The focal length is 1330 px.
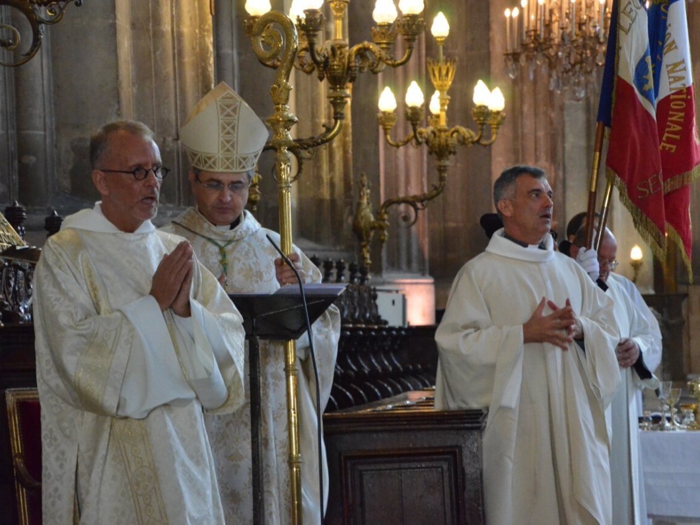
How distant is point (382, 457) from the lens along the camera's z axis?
498 centimetres

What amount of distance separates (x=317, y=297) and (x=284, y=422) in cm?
103

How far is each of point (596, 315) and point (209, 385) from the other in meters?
2.27

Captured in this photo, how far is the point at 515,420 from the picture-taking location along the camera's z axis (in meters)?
5.15

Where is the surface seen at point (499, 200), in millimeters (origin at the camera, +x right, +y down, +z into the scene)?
(611, -254, 5432)

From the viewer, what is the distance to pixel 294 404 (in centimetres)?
447

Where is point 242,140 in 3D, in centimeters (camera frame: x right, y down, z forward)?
(-38, -43, 472)

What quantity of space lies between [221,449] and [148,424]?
103 cm

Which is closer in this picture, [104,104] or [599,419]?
[599,419]

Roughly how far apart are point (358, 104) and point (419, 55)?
4.35 ft

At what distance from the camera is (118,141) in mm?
3863

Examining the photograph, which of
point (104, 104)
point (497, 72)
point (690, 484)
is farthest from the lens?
point (497, 72)

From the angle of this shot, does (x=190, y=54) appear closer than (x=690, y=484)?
No

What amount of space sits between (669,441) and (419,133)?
4.32 metres

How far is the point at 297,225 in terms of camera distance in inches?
490

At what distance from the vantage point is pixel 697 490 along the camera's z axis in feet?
23.3

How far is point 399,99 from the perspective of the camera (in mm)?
14393

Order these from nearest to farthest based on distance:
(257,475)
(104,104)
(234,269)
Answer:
(257,475) → (234,269) → (104,104)

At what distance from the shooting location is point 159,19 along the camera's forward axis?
919 centimetres

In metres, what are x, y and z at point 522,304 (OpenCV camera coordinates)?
(0.70, 0.17, 5.39)

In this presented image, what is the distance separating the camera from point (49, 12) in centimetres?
543

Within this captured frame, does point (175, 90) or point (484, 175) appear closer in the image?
point (175, 90)

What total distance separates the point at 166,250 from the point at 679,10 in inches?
144
